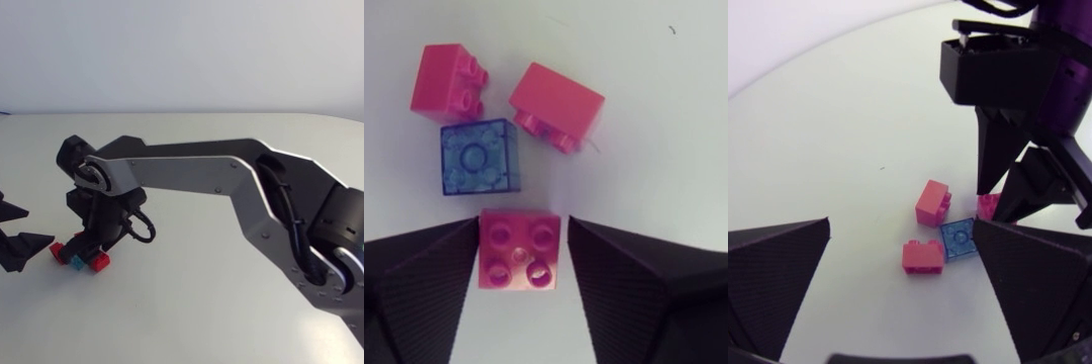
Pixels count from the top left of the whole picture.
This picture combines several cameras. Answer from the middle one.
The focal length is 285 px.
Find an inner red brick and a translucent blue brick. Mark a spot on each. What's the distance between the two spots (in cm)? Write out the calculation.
Inner red brick: at (557, 105), depth ~ 10.2 cm
Translucent blue brick: at (476, 155), depth ~ 11.8 cm
Gap across the image ~ 3.7 cm
Depth gap = 11.8 - 10.2 = 1.6 cm
Total distance = sqrt(gap across the image**2 + depth gap**2) = sqrt(3.7**2 + 1.6**2) = 4.0 cm
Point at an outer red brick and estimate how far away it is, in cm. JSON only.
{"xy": [446, 81], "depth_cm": 11.2}
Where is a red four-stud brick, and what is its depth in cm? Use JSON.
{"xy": [519, 251], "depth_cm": 12.9}
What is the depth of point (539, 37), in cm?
14.0
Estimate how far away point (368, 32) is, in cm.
16.7
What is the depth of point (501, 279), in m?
0.128
